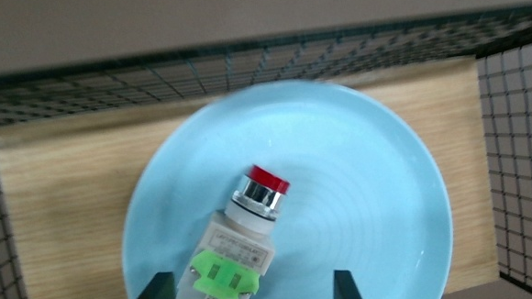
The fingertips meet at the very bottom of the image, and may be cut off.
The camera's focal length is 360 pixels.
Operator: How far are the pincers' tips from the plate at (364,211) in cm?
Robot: 9.3 centimetres.
